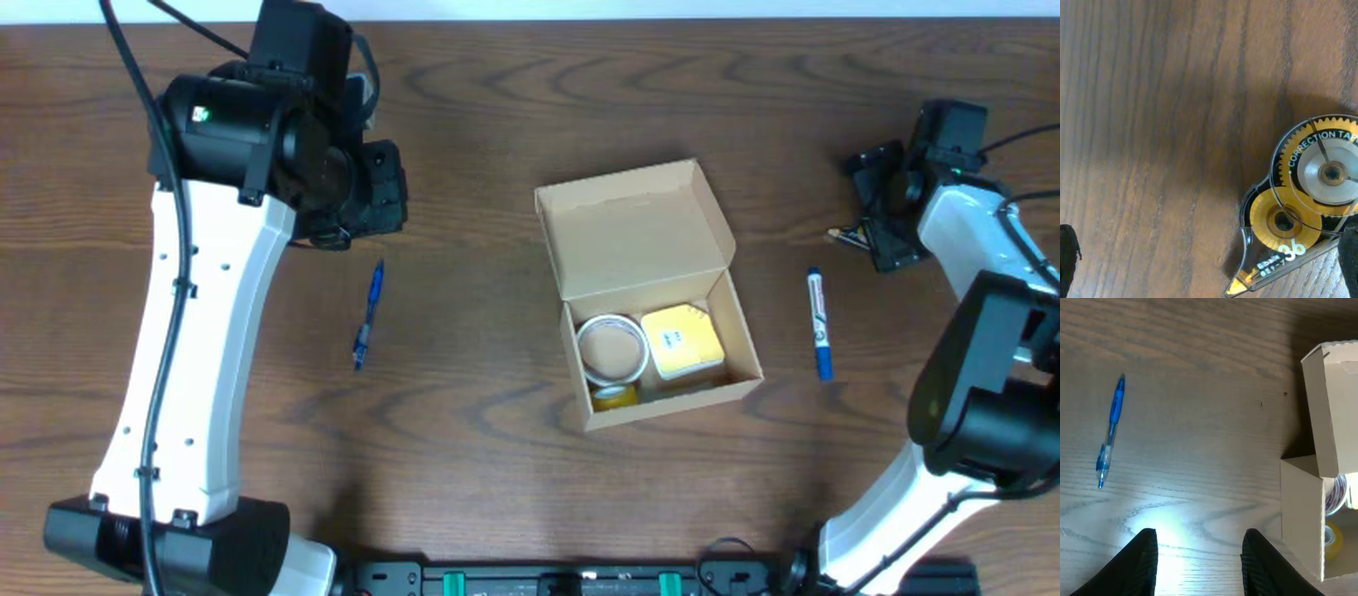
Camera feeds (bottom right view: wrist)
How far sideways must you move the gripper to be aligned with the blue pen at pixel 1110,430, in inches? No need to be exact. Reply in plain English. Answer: The sideways correction needed to align the end effector with the blue pen at pixel 1110,430 is 4 inches left.
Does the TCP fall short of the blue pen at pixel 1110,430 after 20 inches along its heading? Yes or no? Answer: no
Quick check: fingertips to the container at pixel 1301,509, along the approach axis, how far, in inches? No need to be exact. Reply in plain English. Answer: Along the gripper's pointing direction, the container at pixel 1301,509 lies ahead of the fingertips by 8 inches.
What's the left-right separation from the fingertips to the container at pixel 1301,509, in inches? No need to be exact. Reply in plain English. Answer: Compared with the fingertips, the container at pixel 1301,509 sits off to the side by 5 inches right.
